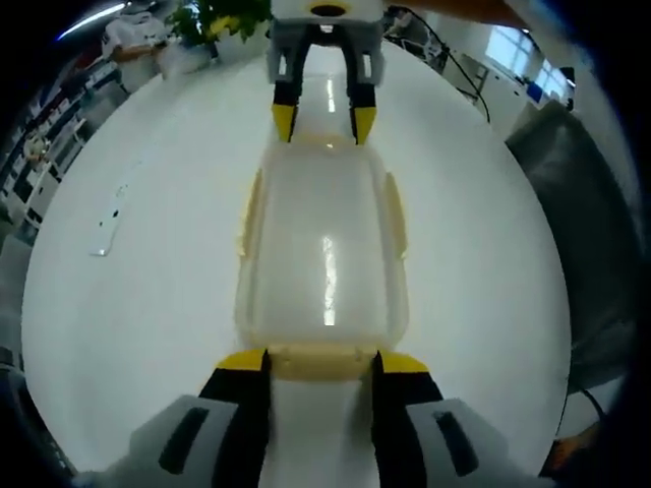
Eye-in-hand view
excess range of the surface at <347, 194> relative to the surface at <351, 395>	5.2 centimeters
the surface at <299, 148> distance from viewpoint	19.3 centimeters
the surface at <293, 249> depth from viewpoint	14.3 centimeters
the surface at <220, 332> compared to the surface at <499, 250>, nearer	the surface at <220, 332>
